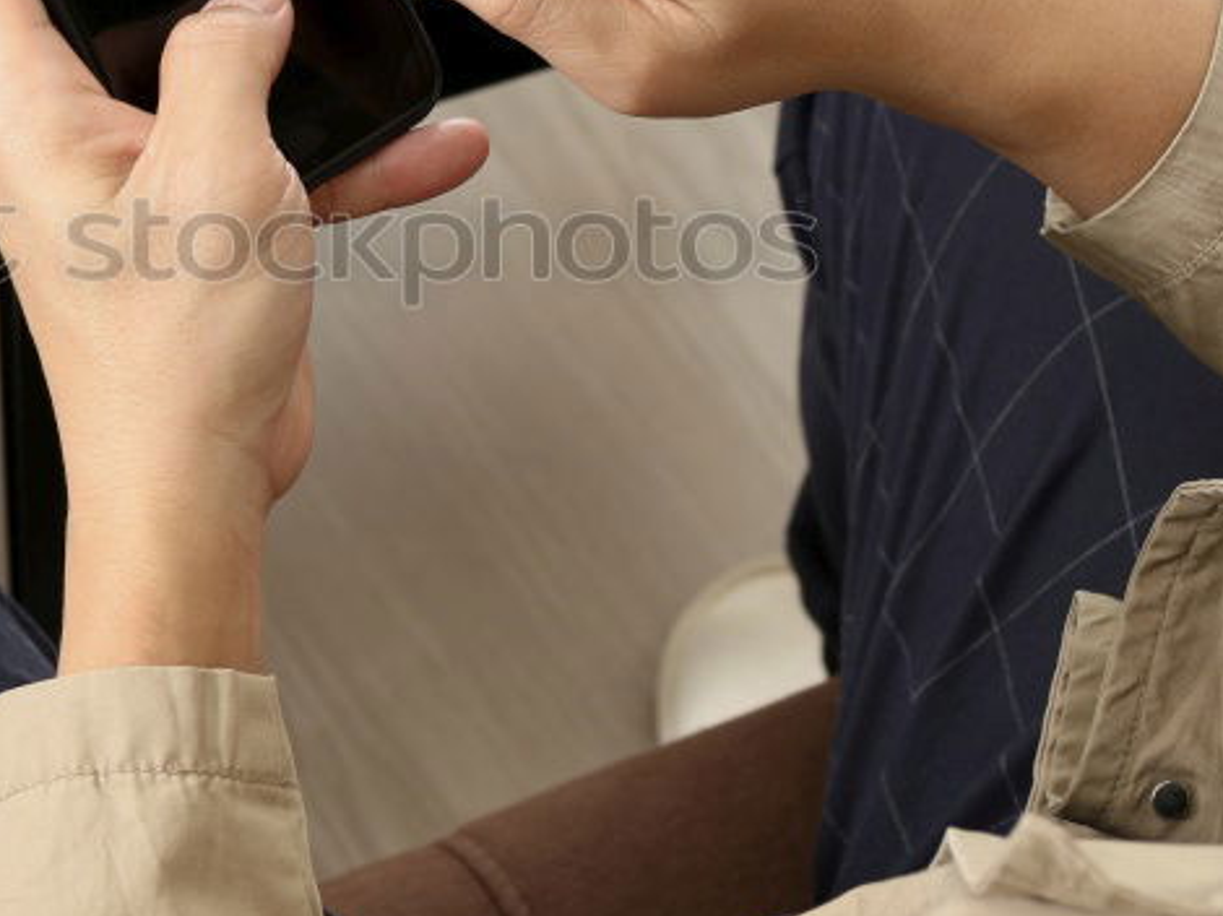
camera proximity the white shoe @ column 737, row 649 vs the shirt sleeve cuff @ column 71, row 753: The shirt sleeve cuff.
